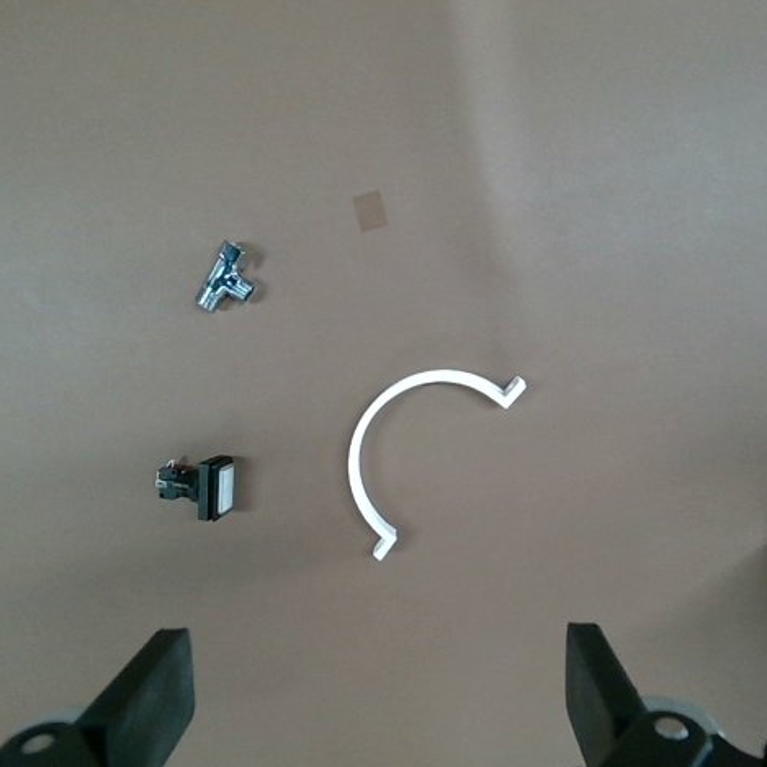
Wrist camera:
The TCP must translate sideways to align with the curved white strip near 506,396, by 8.1 centimeters to the right.
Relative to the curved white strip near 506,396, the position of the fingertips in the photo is lower.
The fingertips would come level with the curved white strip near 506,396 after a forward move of 37.8 centimeters.
